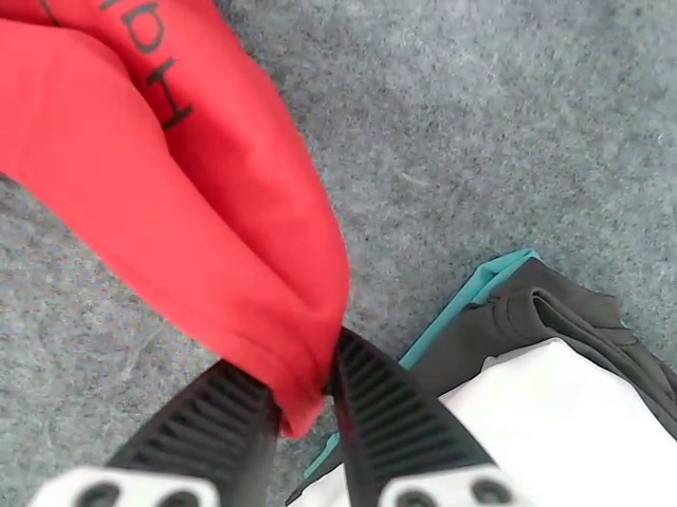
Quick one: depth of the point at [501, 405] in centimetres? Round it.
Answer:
19 cm
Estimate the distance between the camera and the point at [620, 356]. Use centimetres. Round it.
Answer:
21 cm
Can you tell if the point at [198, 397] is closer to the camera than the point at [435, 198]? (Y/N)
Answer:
Y
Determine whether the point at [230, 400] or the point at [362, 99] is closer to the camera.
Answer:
the point at [230, 400]
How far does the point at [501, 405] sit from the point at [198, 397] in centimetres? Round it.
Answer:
14 cm
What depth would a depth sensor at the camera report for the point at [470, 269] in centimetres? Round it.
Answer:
24 cm
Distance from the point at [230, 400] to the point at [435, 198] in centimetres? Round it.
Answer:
16 cm
